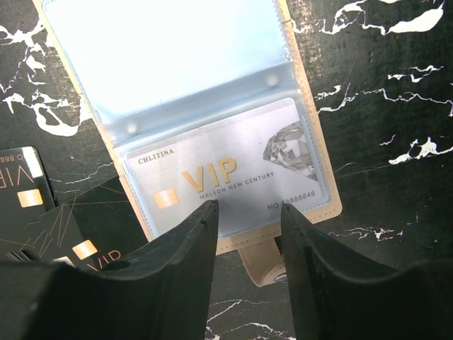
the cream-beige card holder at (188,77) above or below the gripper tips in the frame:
above
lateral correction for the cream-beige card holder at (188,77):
left 0.03 m
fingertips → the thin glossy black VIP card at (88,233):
0.09 m
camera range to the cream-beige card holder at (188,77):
0.14 m
